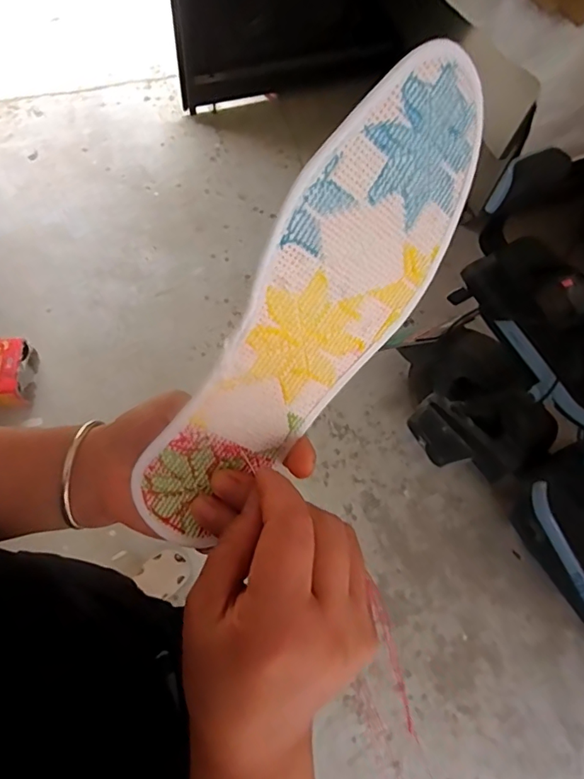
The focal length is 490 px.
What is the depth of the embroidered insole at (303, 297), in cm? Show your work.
Edges: (462, 47), (181, 546)
True size ≈ 26.8 cm
Size in pixels = √((462 - 181)² + (546 - 47)²) = 573 px
Distance = focal length · true size / size in pixels = 490 · 26.8 / 573 = 22.9 cm
